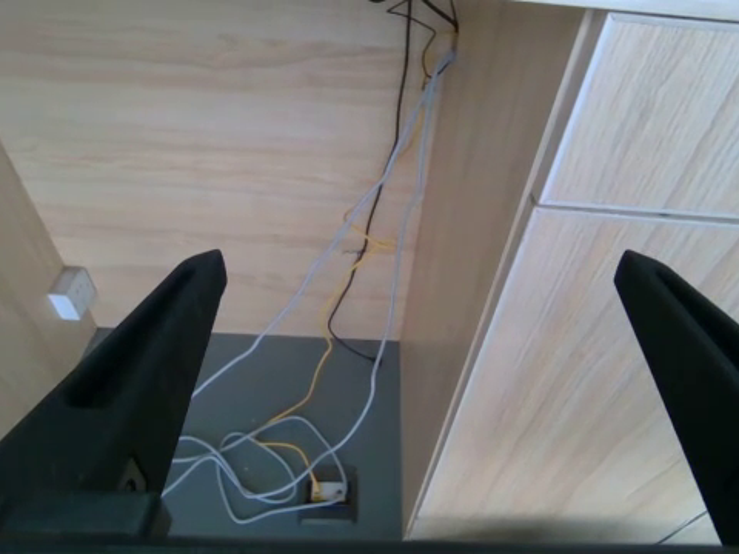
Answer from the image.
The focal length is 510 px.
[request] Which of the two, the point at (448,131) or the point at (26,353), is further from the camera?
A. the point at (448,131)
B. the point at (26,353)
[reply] B. the point at (26,353)
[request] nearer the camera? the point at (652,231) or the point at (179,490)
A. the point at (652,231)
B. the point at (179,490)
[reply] A. the point at (652,231)
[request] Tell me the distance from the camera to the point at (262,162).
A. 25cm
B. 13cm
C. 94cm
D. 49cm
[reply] C. 94cm
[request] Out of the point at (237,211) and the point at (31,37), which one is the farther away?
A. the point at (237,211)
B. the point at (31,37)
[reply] A. the point at (237,211)
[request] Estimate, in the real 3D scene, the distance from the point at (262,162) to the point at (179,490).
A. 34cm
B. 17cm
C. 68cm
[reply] C. 68cm
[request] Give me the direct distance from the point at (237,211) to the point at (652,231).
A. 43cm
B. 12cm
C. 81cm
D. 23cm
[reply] C. 81cm
